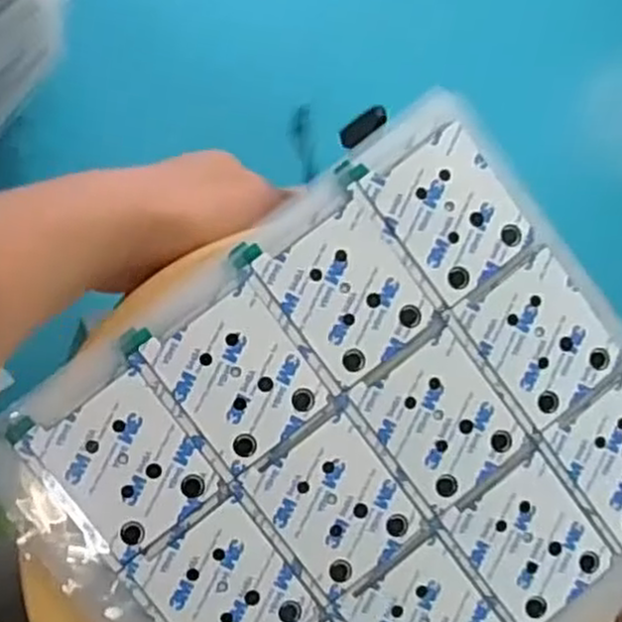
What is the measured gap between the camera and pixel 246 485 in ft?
1.06

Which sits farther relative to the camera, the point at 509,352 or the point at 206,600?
the point at 509,352

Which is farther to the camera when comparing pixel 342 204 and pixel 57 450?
pixel 342 204

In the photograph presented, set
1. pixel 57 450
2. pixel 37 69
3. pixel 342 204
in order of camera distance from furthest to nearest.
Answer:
pixel 37 69
pixel 342 204
pixel 57 450

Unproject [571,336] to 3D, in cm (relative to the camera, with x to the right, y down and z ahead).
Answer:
(11.8, 1.2, 35.7)

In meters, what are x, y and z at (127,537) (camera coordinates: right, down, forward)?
(-0.078, 0.096, 0.313)

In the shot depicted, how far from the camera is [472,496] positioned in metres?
0.34

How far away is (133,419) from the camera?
1.031 feet

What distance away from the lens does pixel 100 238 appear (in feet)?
0.99

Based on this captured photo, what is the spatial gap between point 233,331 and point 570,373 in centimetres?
15.6

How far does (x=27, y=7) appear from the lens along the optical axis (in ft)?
2.05

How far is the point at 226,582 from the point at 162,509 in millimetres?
42

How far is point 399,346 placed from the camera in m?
0.34

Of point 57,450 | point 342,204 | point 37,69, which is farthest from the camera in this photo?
point 37,69

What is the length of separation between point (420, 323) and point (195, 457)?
0.12 meters

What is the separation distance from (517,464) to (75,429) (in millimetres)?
196

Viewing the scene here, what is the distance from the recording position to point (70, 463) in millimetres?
308

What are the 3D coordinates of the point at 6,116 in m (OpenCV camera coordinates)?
(-0.311, -0.198, 0.753)

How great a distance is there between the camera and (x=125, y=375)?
1.031ft

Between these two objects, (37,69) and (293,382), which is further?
(37,69)

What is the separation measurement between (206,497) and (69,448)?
0.203ft

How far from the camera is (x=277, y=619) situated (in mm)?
325

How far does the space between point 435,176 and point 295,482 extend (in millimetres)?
150
